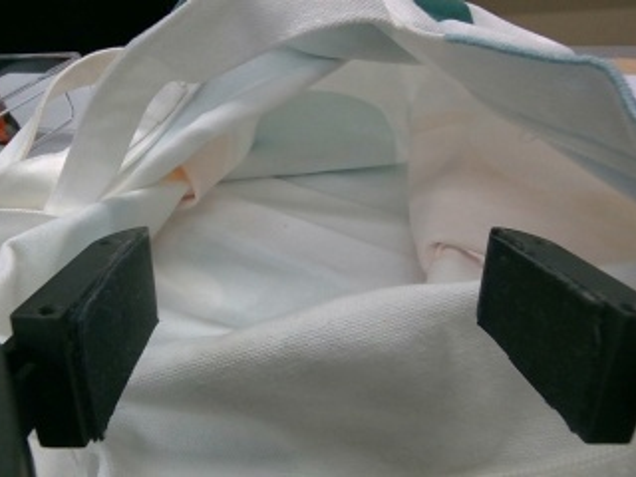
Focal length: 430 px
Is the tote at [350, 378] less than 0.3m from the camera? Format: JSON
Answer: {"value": true}
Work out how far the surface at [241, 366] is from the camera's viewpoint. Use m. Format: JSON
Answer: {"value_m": 0.121}
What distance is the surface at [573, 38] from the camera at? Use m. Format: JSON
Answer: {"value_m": 1.364}
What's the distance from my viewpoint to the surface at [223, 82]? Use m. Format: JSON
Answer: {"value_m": 0.216}
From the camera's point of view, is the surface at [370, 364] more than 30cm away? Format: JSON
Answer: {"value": false}
